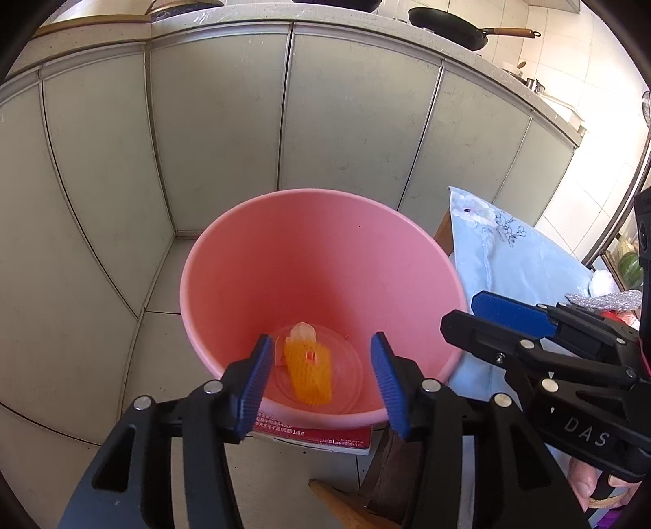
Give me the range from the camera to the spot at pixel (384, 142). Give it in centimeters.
around 62.1 centimeters
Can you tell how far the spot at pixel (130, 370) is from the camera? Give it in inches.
around 19.5 inches
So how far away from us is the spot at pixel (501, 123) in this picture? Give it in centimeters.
around 53.8 centimeters
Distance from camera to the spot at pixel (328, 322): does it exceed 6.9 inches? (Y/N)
Y
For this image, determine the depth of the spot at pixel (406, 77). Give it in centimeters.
around 47.0 centimeters
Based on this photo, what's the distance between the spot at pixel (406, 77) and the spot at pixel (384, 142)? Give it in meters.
around 0.206 meters
